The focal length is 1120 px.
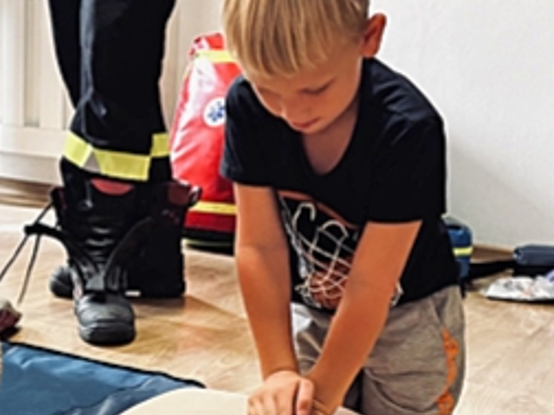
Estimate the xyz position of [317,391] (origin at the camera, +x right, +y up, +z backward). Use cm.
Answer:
(4, -17, -105)

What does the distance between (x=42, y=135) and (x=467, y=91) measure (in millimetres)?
1265

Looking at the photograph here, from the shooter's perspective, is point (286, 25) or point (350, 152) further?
point (350, 152)

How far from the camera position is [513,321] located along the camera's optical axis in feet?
7.09

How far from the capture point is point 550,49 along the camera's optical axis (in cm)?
264

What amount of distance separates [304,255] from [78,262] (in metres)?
0.81

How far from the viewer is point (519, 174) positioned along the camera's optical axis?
2705 mm

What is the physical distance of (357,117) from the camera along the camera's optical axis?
1100mm

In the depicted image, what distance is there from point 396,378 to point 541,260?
1.40m

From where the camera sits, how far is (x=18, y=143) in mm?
3320

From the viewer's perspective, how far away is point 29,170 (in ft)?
10.9

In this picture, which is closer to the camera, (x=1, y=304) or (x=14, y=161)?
(x=1, y=304)

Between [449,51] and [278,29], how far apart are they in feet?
6.15

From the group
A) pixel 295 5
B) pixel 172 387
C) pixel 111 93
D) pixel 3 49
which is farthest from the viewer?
pixel 3 49

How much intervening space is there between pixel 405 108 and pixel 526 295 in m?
1.36

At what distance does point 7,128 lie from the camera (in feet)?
11.0

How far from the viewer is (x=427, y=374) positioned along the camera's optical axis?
1215 mm

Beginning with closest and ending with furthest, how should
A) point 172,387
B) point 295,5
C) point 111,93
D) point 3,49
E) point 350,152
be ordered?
point 295,5 < point 350,152 < point 172,387 < point 111,93 < point 3,49

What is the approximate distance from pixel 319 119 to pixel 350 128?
77 mm

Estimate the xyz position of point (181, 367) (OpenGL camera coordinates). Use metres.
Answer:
(-0.14, -0.24, -1.68)

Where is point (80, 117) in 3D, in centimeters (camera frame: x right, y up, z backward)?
(-34, 16, -194)

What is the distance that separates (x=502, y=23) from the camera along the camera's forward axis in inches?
106

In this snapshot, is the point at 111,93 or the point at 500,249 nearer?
the point at 111,93
